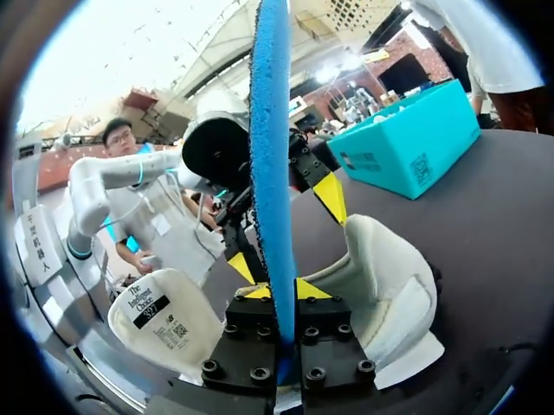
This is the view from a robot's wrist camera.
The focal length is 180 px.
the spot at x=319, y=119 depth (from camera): 6327 mm
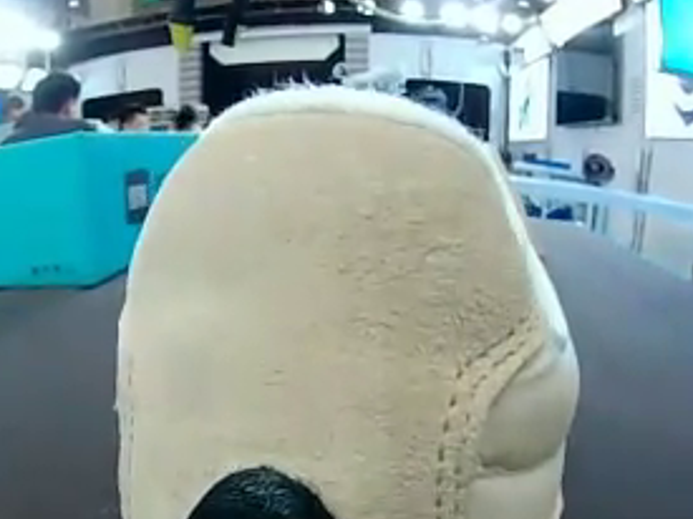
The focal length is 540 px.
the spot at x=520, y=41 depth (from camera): 6081 mm
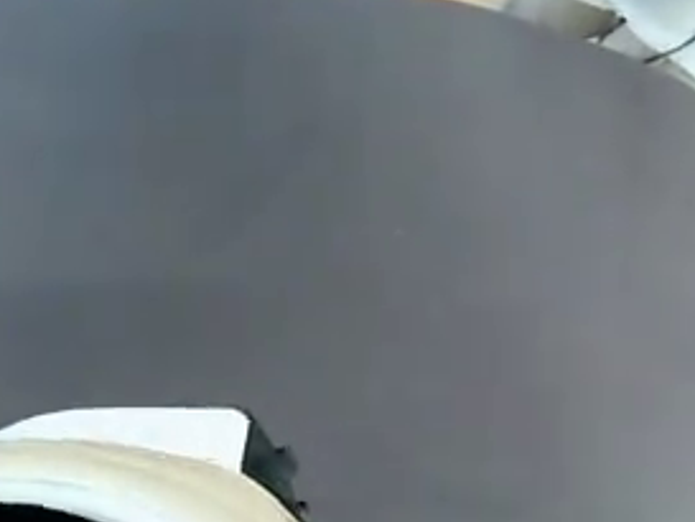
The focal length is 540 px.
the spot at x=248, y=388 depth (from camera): 394 mm
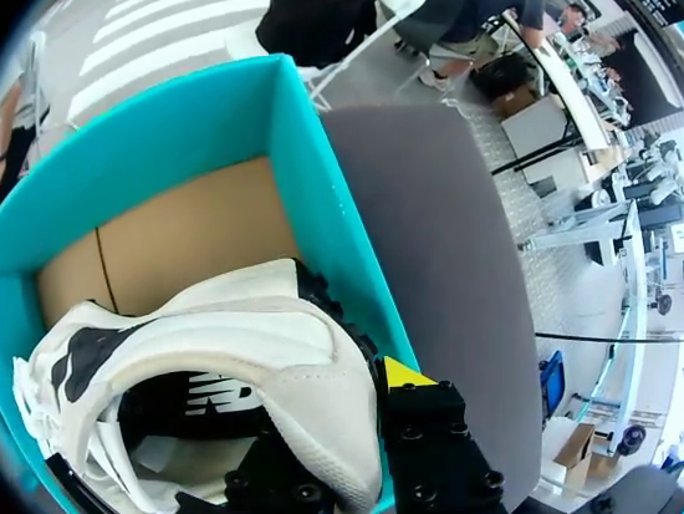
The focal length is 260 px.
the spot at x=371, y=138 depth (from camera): 296 mm
